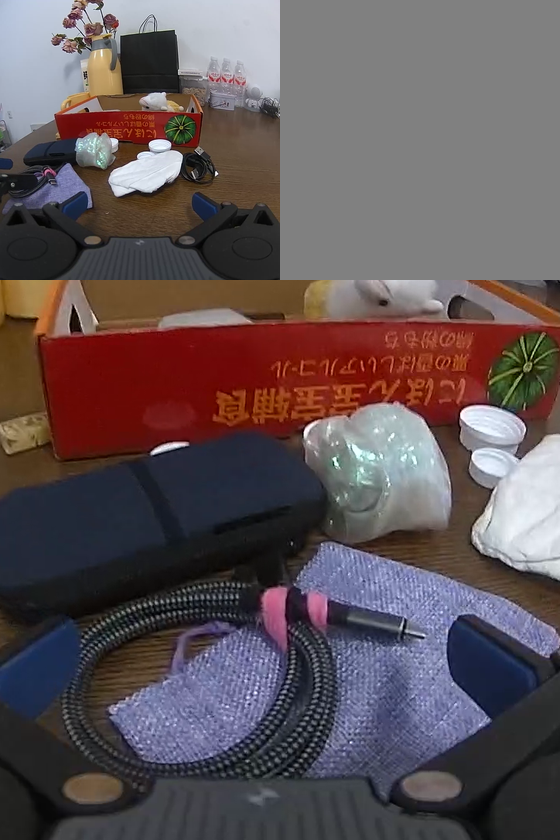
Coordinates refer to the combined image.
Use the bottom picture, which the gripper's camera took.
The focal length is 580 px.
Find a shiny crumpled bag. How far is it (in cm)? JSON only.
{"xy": [377, 471], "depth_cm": 22.6}
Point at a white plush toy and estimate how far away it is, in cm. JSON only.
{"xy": [381, 283], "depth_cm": 35.7}
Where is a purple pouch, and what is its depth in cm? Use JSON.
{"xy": [346, 689], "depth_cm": 17.5}
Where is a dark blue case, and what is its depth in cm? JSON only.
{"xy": [144, 515], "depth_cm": 21.4}
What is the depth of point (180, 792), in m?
0.059
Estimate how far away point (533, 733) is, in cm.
7.0
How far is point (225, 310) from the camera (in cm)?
39.7
